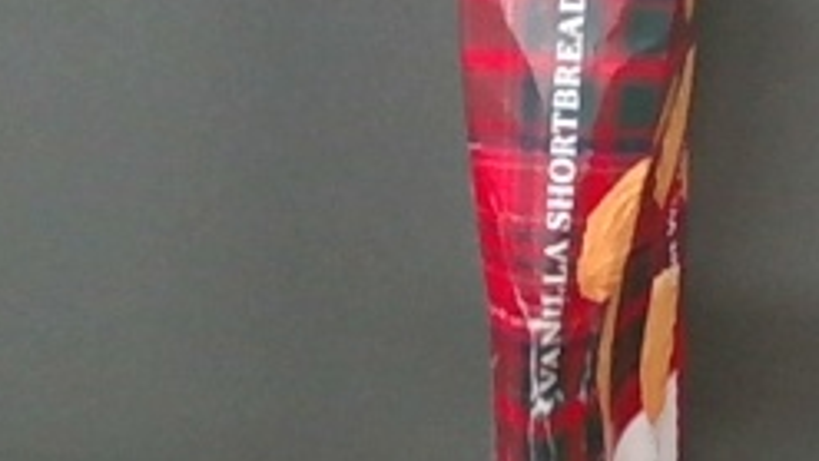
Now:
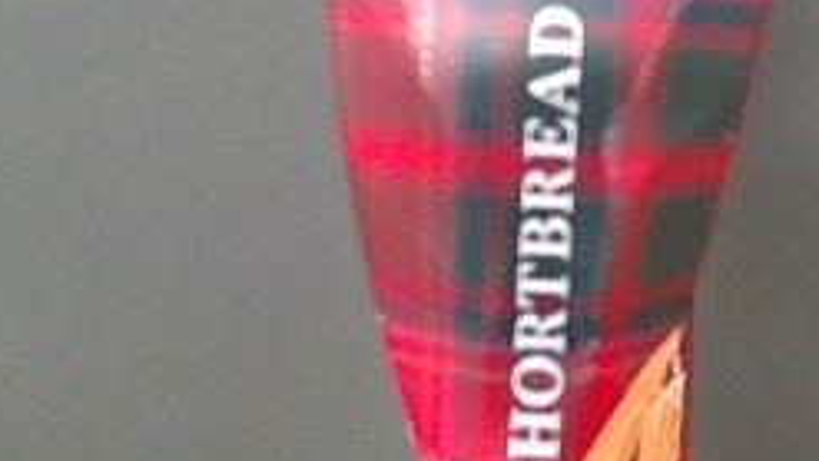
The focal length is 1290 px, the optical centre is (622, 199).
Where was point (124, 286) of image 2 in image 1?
[135, 244]
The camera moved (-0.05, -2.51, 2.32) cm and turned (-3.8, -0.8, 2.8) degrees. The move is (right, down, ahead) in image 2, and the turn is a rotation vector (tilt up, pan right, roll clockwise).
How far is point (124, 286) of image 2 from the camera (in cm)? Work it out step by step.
Match in image 1: (135, 244)
Lens distortion: small
Corrected for the turn = (135, 244) rotated by (3.8, 0.8, -2.8) degrees = (156, 182)
Parallax in y = 182 - 286 = -104 px
Pixels from centre = 182 - 199 = -17 px
Depth = (focal length * move down - pixels from centre * move ahead) / parallax = (1290 * (-2.51) - (-17) * 2.32) / (-104) = (-3237.9 - (-39.44)) / (-104) = -3198.46 / (-104) = 30.8 cm
